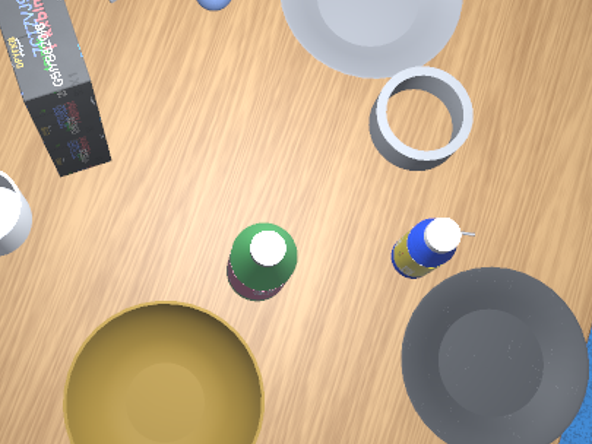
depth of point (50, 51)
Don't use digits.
Eight hundred seventy-four millimetres.
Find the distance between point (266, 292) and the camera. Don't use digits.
One thousand sixty-one millimetres.
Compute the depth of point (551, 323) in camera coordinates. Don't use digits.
One thousand one hundred forty-four millimetres.
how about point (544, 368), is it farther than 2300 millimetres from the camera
No.
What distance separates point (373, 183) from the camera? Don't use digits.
One thousand one hundred sixty-four millimetres.
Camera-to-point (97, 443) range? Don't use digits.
One thousand sixty-seven millimetres.
